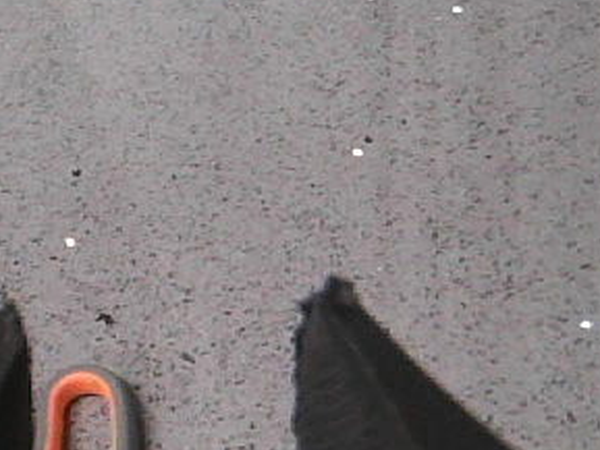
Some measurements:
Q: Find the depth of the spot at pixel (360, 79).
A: 443 mm
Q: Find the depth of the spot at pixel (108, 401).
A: 335 mm
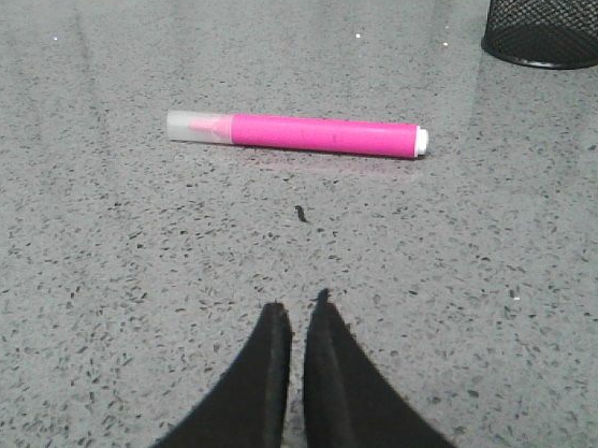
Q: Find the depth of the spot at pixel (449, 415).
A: 152 mm
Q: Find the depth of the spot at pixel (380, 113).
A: 300 mm
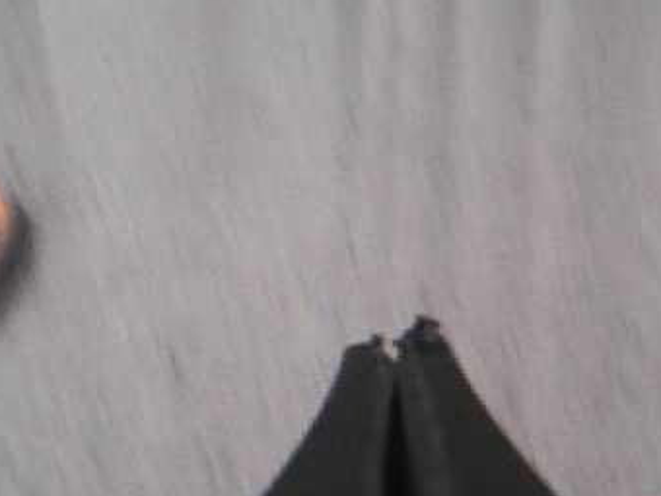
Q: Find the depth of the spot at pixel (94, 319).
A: 268 mm
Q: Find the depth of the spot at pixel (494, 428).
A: 91 mm
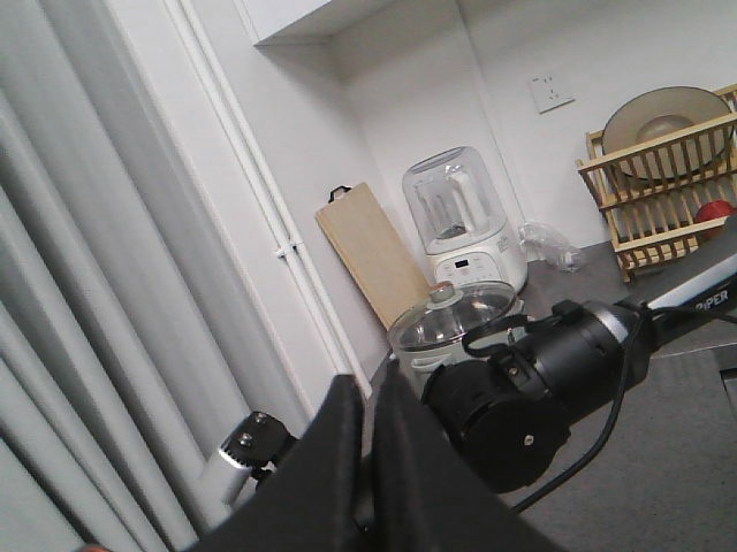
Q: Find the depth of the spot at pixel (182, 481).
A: 762 mm
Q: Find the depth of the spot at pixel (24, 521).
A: 588 mm
